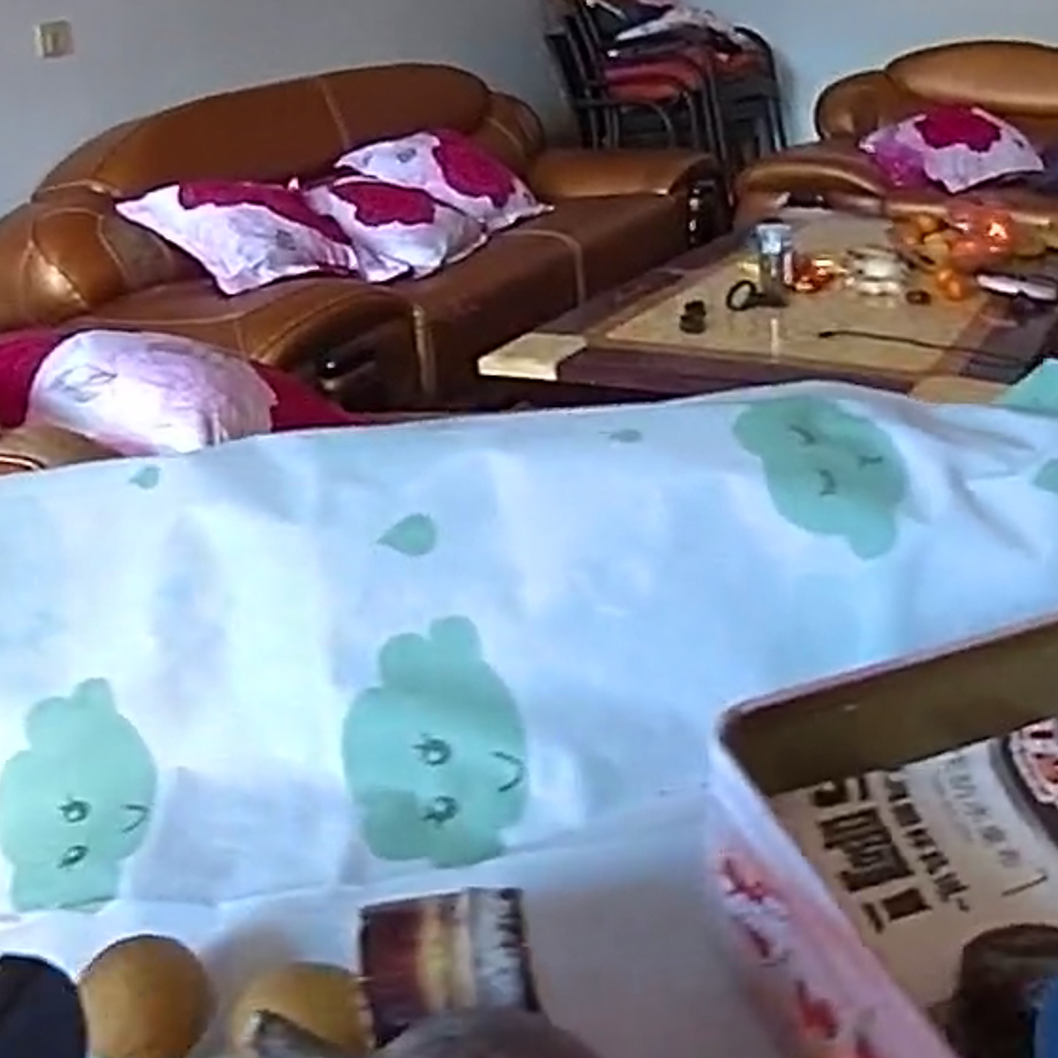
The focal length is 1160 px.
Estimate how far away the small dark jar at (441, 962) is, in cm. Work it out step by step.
True span ≈ 2.9 cm
Opposite edges: (359, 978), (526, 947)
Apparent span = √((526 - 359)² + (978 - 947)²) = 170 px
Depth = focal length × true span / apparent span = 1160 × 2.9 / 170 = 19.8 cm
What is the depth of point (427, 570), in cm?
28.4
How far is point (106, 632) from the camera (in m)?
0.284
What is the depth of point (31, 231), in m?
2.224
